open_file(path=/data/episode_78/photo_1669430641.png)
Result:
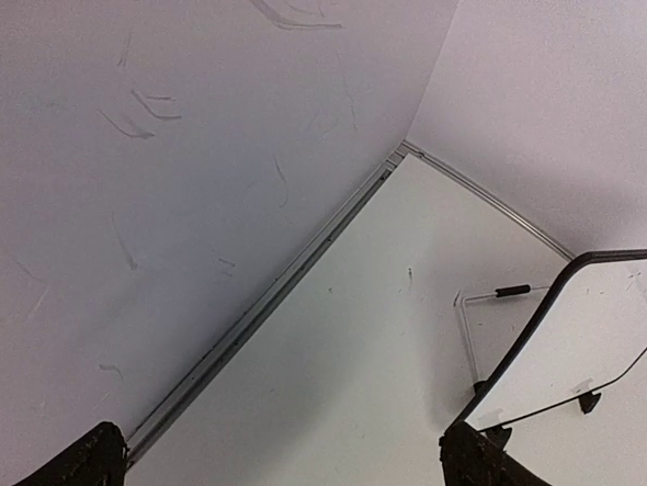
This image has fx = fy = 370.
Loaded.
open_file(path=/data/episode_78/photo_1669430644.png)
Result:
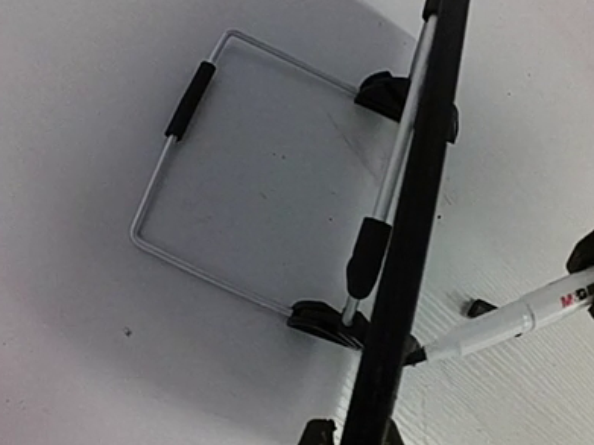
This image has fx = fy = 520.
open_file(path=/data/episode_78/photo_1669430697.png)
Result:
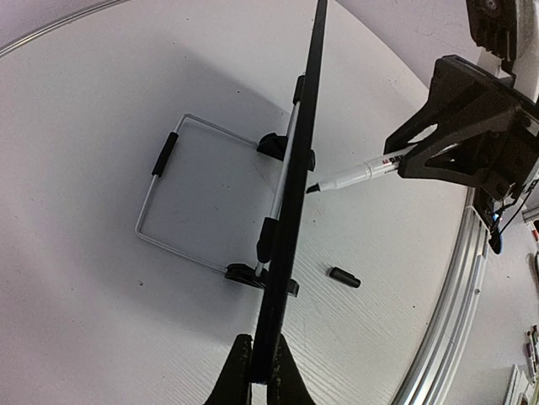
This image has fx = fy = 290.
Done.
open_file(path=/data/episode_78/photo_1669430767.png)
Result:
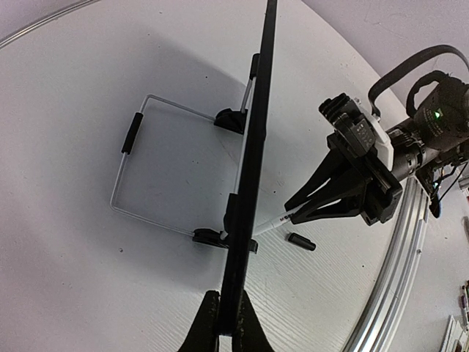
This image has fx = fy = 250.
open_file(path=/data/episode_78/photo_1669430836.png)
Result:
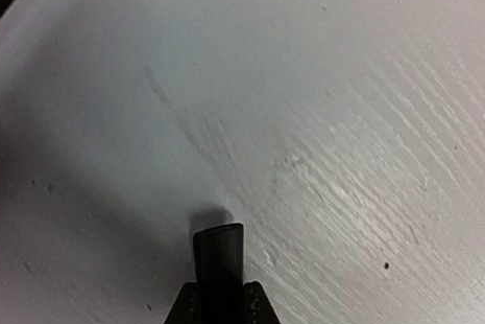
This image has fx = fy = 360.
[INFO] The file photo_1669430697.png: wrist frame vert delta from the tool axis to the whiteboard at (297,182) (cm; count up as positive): 5.7
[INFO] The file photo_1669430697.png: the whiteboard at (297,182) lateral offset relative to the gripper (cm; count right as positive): 0.9
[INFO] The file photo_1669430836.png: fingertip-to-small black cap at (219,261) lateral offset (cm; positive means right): -0.2
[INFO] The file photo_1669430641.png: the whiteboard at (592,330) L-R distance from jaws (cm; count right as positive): 22.3
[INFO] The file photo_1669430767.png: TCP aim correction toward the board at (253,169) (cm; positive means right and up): (0.7, 5.5)
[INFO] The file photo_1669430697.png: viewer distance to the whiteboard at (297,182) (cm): 7.9
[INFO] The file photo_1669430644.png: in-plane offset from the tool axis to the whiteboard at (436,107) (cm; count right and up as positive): (1.3, 6.0)
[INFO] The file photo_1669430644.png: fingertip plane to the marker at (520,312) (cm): 3.8
